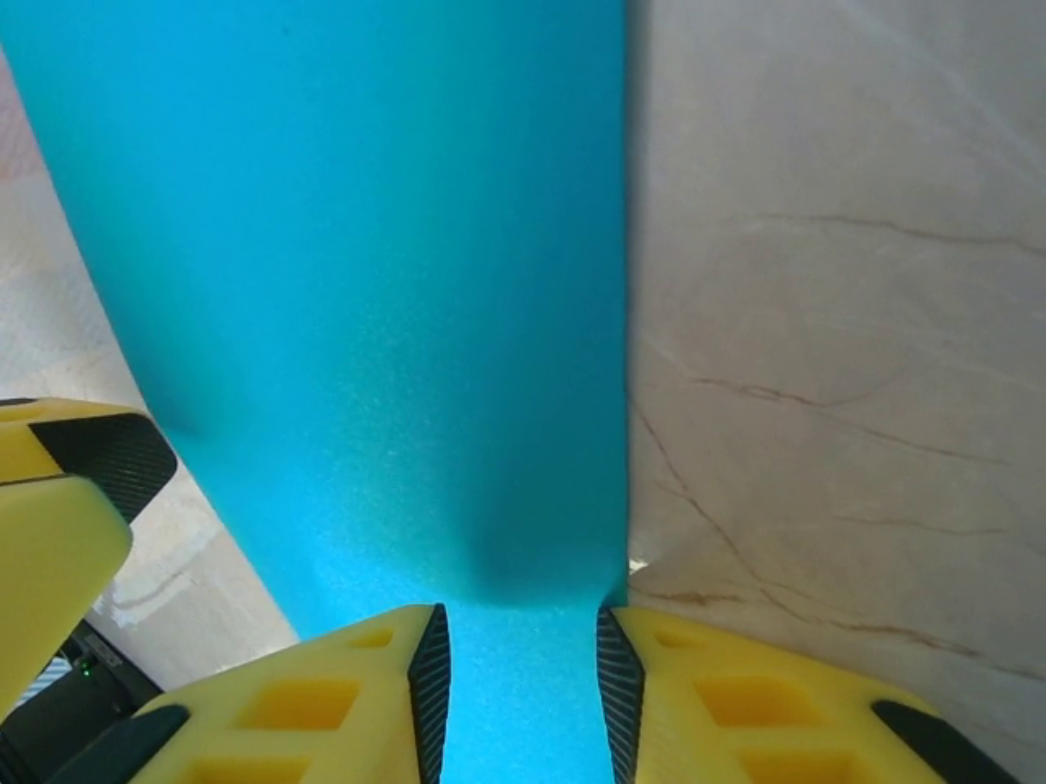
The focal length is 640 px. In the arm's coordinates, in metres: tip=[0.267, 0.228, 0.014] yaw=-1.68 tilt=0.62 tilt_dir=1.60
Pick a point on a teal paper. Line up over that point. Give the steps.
Teal paper: at (347, 208)
Where the gripper would land: (543, 615)
Error right in the picture ≈ -0.028 m
Error up in the picture ≈ 0.057 m
Picture right, in the arm's axes = (cos(yaw), sin(yaw)) = (cos(-1.68), sin(-1.68)) = (-0.109, -0.994)
Picture up, in the arm's axes = (-sin(yaw), cos(yaw)) = (0.994, -0.109)
Move = error right × picture right + error up × picture up = -0.028 × (-0.109, -0.994) + 0.057 × (0.994, -0.109) = (0.060, 0.022) m
New position = tip + move = (0.267, 0.228) + (0.060, 0.022) = (0.327, 0.250) m
Length of the move = √(0.060² + 0.022²) = 0.064 m
Lined up to begin with (within 0.02 m)? 0.064 ≥ 0.02, so no
